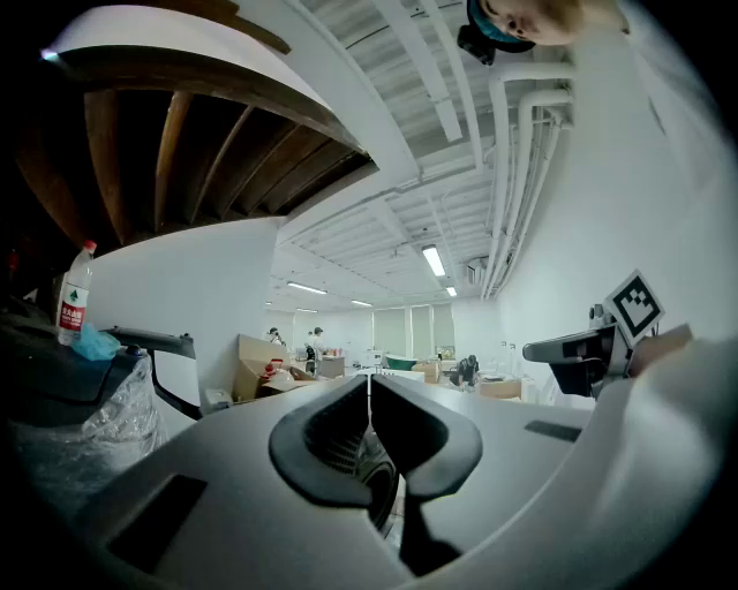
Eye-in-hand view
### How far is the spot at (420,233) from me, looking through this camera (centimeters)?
239.9 centimeters.

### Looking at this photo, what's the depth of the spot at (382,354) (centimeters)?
585.1 centimeters.

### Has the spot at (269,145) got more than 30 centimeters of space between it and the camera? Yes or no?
Yes.

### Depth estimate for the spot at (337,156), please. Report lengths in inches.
41.0 inches.

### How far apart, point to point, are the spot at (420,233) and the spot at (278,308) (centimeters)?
441.2 centimeters.

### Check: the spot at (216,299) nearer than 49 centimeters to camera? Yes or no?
No.

